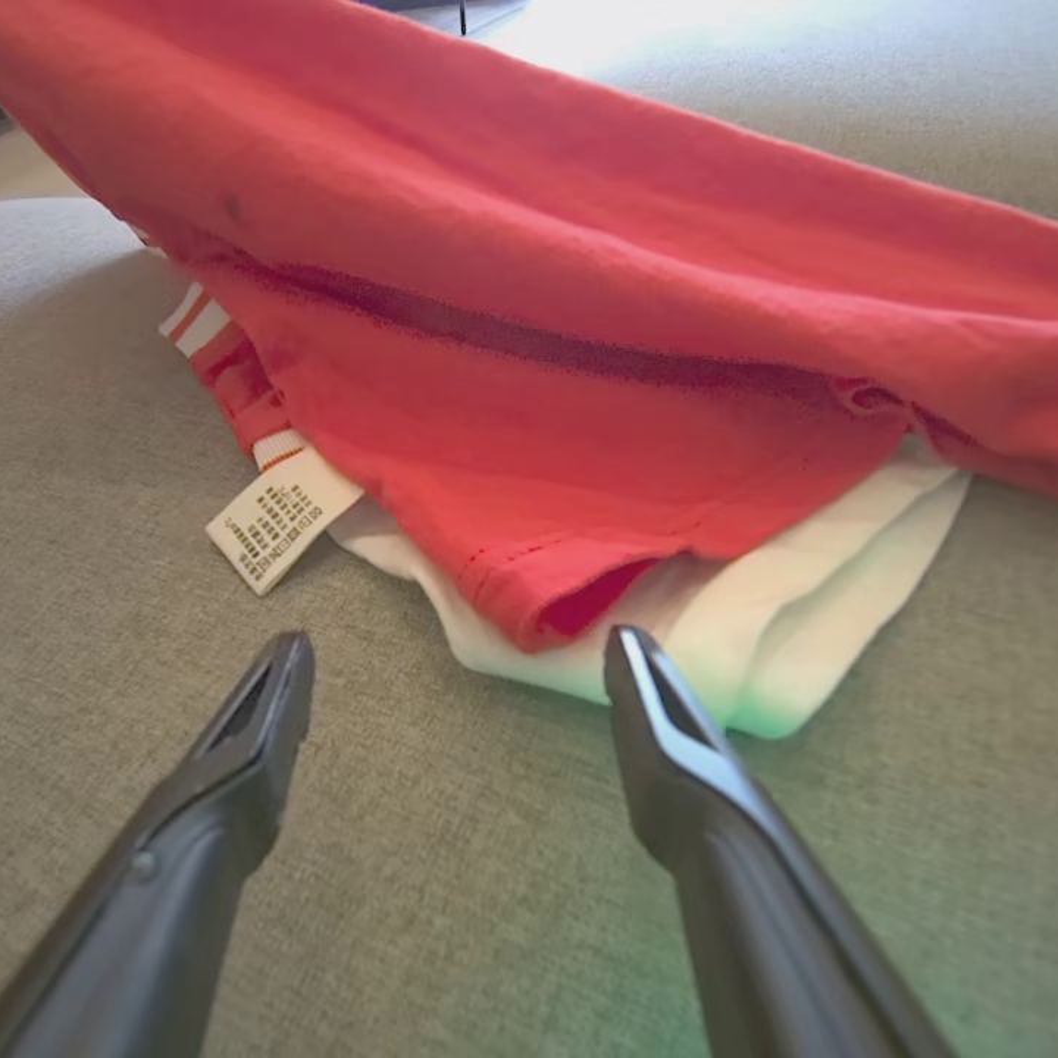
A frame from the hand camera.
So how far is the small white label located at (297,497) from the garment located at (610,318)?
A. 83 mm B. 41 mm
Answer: A
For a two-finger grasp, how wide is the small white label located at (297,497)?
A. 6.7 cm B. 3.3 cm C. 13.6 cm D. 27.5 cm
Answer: B
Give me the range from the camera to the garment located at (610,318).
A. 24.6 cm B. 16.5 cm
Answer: B
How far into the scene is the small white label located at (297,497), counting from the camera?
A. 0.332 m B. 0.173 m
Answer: B
